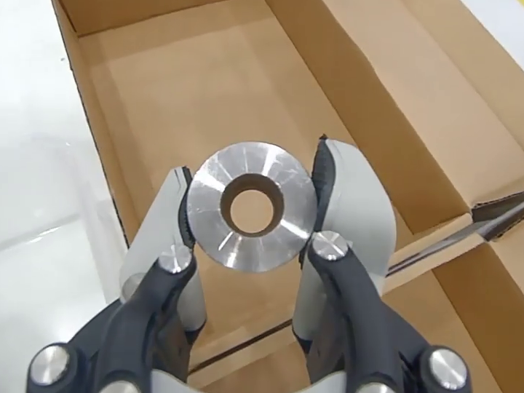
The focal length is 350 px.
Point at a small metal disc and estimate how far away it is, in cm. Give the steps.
Location: (255, 166)
Edges: (251, 142), (251, 271)
Size in the image = 271 - 142 = 129 px
True size ≈ 4.2 cm
Distance from the camera = focal length × true size / size in the image = 350 × 4.2 / 129 = 11.4 cm
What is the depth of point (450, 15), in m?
0.432
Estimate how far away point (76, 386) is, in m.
0.067
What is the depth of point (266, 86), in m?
0.338
